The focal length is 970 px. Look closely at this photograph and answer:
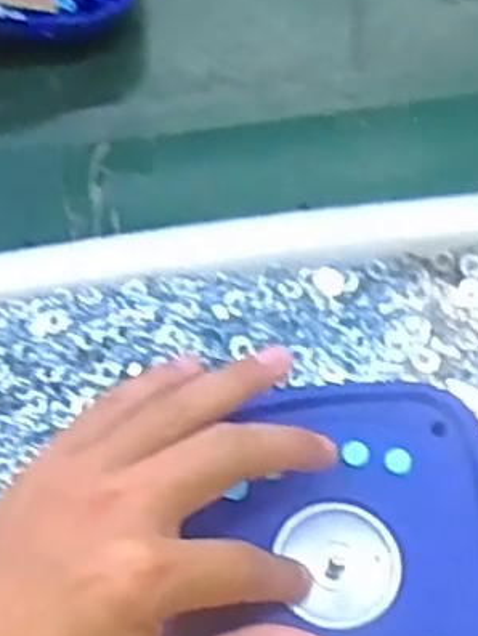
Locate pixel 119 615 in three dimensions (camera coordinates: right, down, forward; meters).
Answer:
(-0.039, 0.096, 0.302)

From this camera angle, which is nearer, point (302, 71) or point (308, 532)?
point (308, 532)

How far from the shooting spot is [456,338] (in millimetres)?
472

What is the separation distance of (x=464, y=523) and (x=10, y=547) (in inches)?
7.34

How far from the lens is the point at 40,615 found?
313mm

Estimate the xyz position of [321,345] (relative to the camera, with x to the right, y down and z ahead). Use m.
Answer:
(0.040, 0.014, 0.467)

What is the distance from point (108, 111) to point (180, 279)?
0.480 ft

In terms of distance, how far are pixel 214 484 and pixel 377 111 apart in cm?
29.9

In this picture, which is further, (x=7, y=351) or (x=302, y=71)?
(x=302, y=71)

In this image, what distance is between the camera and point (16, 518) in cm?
33.4

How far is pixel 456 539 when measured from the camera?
0.393 m

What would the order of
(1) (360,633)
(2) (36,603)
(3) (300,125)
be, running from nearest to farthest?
(2) (36,603) → (1) (360,633) → (3) (300,125)

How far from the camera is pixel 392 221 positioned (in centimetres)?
49.4

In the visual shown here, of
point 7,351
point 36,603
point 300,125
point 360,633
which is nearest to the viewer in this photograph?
point 36,603

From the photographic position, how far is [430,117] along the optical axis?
568mm

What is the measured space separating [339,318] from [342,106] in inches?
6.05

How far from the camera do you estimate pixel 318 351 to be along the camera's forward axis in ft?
1.526

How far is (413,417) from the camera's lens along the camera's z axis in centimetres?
41.8

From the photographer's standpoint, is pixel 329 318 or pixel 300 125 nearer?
pixel 329 318

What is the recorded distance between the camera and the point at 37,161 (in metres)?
0.549

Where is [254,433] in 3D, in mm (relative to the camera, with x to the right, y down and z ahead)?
(6, 43, 354)

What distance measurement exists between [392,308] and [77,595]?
0.232 meters

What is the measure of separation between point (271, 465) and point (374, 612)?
0.080m
